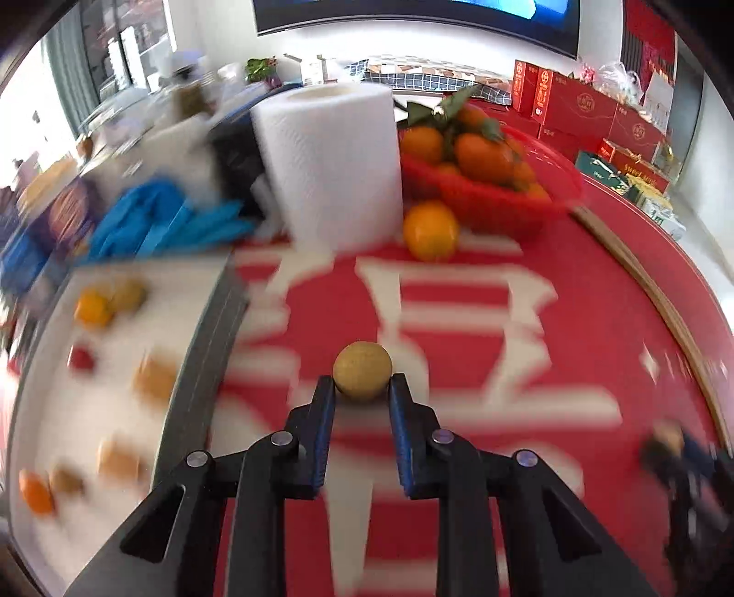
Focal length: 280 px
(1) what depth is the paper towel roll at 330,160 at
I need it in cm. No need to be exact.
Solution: Around 13 cm.
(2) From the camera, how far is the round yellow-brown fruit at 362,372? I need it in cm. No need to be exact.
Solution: Maybe 11 cm.
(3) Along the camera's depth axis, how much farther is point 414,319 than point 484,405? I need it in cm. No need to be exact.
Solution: About 3 cm further away.
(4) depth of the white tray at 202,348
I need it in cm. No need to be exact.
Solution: Depth: 12 cm.
